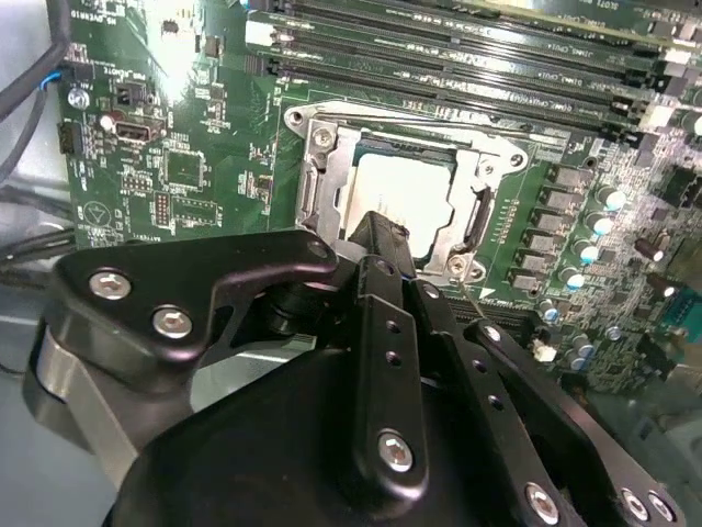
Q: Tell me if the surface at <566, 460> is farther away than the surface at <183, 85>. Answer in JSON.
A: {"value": false}
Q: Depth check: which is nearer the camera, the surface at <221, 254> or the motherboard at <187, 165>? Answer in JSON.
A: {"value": "surface at <221, 254>"}
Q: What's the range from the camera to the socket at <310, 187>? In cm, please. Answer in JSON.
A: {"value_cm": 18.6}
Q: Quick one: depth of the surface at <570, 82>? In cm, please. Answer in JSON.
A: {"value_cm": 16.9}
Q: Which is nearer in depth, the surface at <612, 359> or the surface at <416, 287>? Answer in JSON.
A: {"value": "surface at <416, 287>"}
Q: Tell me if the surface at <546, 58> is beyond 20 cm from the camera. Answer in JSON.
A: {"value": false}
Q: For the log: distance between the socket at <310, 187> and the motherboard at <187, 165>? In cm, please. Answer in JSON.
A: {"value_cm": 5.5}
